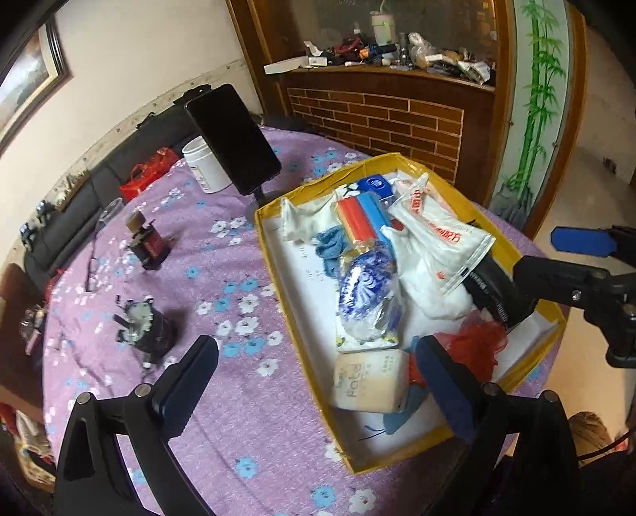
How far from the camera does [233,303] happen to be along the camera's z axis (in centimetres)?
27.8

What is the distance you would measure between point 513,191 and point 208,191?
3.573 feet

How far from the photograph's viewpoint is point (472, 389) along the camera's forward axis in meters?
0.063

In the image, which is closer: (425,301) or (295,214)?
(425,301)

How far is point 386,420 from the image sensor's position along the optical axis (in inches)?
6.23

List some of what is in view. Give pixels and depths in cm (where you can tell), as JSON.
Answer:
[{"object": "white printed bag", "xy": [441, 234], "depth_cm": 20.0}, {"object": "small red bottle", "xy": [148, 246], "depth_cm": 31.9}, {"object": "stand", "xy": [259, 196]}, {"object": "white jar", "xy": [204, 164], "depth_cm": 38.6}, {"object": "cord", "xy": [146, 329]}, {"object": "blue-and-white patterned pack", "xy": [366, 286], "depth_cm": 18.8}]

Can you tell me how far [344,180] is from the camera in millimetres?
323

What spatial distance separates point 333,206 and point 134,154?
1.430 metres

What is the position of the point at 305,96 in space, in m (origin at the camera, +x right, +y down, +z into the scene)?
(-0.060, -0.879, 1.033)

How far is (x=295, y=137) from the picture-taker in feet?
1.559

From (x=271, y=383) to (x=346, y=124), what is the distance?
3.562ft

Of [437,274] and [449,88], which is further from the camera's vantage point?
[449,88]

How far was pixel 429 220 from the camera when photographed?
217 mm

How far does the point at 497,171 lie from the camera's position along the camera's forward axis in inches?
27.69

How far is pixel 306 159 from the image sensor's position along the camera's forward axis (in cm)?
41.4

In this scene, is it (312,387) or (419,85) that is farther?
(419,85)

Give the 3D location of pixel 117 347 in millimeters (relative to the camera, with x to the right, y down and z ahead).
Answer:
(-308, 124, 267)

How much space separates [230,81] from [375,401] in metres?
1.940
